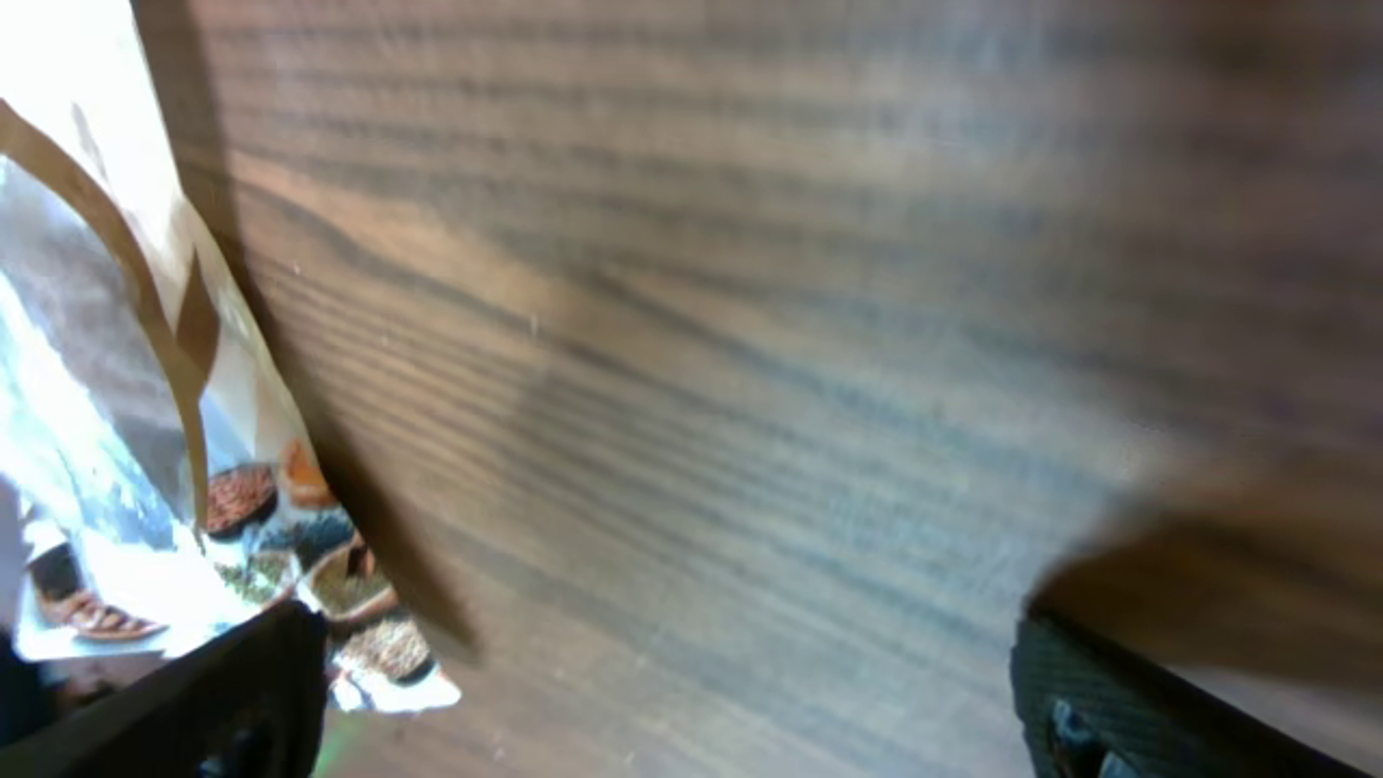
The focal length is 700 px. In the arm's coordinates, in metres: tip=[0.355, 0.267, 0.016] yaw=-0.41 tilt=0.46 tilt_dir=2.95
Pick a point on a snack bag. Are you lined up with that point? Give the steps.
Snack bag: pixel (184, 521)
Going straight down, the gripper lands at: (748, 537)
Gap right in the image ≈ -0.102 m
Gap up in the image ≈ -0.012 m, after correcting for the viewing angle (in raw pixels, the point is above the landing spot)
Image right, in the arm's axes = (cos(yaw), sin(yaw)) = (cos(-0.41), sin(-0.41)) = (0.917, -0.399)
Image up, in the arm's axes = (-sin(yaw), cos(yaw)) = (0.399, 0.917)
Move = gap right × image right + gap up × image up = -0.102 × (0.917, -0.399) + (-0.012) × (0.399, 0.917) = (-0.098, 0.030) m
Goal = tip + move = (0.355, 0.267) + (-0.098, 0.030) = (0.257, 0.297) m
Length of the move = √((-0.098)² + 0.030²) = 0.102 m
Lined up (within 0.02 m)? 0.102 ≥ 0.02, so no
